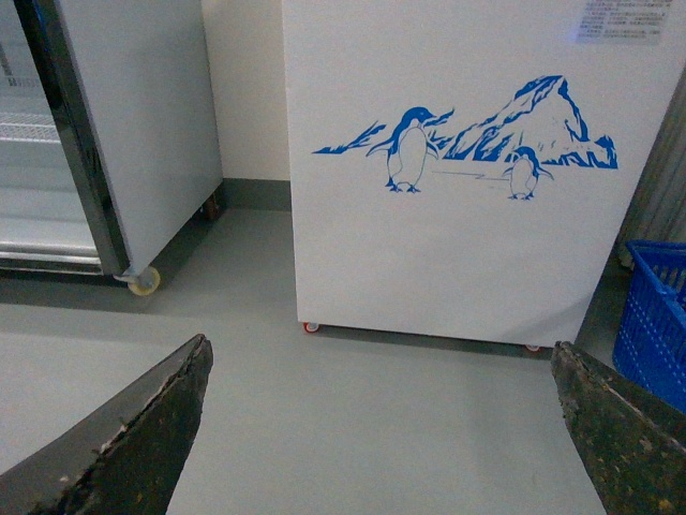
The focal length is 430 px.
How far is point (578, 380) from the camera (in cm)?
8.9
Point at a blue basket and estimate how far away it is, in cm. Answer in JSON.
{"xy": [649, 354], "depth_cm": 68.6}
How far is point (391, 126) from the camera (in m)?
0.585
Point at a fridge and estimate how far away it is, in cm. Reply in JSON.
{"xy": [470, 138], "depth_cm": 57.7}
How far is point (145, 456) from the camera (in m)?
0.073
